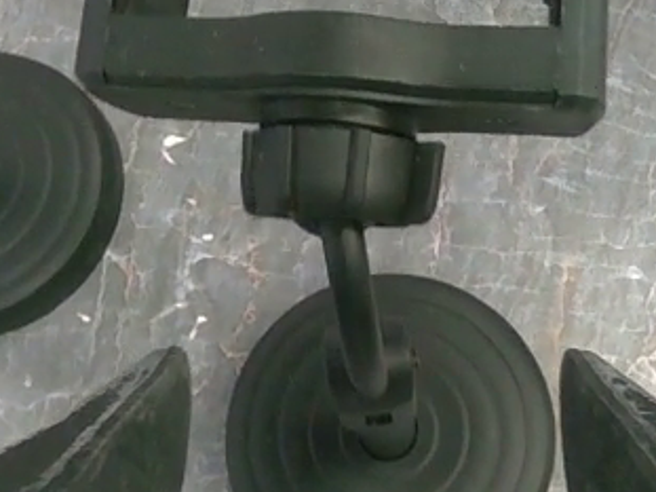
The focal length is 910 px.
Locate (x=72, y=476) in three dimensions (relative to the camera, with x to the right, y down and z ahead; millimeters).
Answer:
(-26, 24, 95)

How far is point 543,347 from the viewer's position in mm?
322

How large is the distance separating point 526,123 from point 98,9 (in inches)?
2.54

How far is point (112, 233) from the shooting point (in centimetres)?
35.1

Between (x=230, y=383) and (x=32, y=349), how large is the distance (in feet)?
0.25

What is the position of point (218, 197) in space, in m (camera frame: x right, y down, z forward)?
(-0.041, -0.018, 0.351)

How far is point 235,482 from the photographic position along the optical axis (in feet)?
1.01

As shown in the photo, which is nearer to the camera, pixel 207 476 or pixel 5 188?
pixel 207 476

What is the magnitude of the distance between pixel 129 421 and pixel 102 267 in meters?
0.24

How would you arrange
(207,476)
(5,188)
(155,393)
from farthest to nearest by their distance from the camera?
(5,188) → (207,476) → (155,393)

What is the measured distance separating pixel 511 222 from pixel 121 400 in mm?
236

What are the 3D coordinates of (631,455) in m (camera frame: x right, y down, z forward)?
(0.035, 0.024, 0.103)

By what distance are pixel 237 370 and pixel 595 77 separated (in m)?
0.23

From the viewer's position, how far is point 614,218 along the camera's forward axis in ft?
1.09

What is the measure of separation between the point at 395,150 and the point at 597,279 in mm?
220

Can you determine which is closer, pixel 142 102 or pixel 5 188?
pixel 142 102

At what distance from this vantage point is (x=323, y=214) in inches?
5.01

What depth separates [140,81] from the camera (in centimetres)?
13.3

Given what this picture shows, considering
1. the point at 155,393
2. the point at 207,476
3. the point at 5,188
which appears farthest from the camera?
the point at 5,188

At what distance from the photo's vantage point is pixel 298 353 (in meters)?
0.32

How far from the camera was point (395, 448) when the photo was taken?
0.29 m

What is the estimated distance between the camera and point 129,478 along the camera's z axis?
115mm

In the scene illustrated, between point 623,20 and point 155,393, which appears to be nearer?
point 155,393
